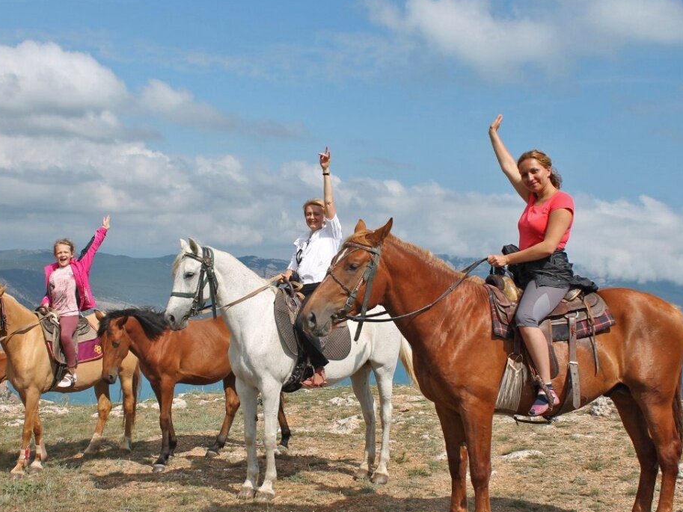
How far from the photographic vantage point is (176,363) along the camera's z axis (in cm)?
1106

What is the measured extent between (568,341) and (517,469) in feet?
13.8

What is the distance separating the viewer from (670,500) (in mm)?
6671

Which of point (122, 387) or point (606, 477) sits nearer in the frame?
point (606, 477)

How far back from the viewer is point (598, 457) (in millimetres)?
10349

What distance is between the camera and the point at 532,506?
802 centimetres

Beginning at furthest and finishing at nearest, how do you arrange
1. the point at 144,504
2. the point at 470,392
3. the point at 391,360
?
the point at 391,360 → the point at 144,504 → the point at 470,392

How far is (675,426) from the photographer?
22.7ft

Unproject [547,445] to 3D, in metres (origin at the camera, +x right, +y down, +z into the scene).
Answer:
(3.48, 3.21, 11.26)

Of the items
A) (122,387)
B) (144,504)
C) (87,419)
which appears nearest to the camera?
(144,504)

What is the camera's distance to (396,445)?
38.4ft

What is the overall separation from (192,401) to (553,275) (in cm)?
1352

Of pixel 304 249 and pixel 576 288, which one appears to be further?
pixel 304 249

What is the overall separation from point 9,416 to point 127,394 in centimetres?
576

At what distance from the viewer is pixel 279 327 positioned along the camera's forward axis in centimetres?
864

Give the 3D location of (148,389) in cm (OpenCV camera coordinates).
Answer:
(-2081, 1437, 6976)

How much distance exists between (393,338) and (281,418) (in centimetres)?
282

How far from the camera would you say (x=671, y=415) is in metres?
6.68

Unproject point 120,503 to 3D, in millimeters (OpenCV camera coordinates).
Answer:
(-2881, 3236, 8401)

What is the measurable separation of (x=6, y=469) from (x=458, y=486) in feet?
26.2

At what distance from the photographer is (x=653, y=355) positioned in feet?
21.6

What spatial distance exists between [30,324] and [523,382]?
7938 millimetres

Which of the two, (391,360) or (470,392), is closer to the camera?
(470,392)
